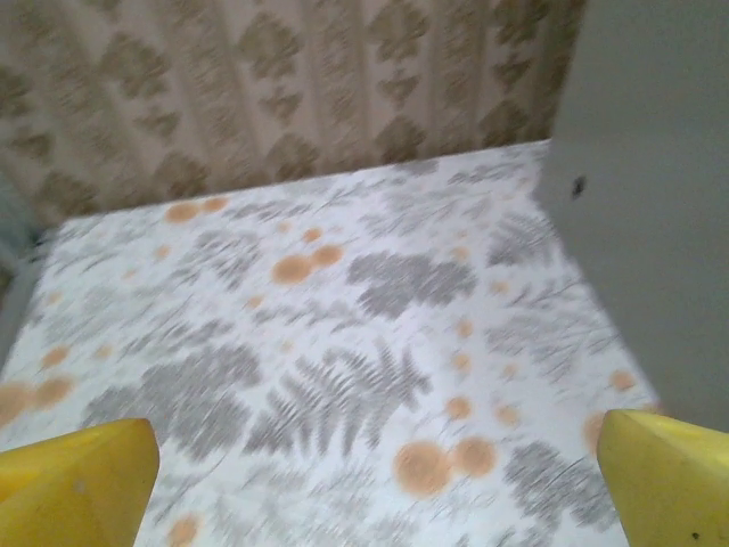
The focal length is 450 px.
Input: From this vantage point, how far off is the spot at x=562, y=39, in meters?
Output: 0.526
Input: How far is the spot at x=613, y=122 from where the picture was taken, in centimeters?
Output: 35.8
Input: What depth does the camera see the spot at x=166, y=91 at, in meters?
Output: 0.484
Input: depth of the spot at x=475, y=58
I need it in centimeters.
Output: 52.3
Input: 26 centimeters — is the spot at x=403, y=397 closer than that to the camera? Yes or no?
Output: No
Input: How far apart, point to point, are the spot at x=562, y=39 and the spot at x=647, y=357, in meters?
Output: 0.387
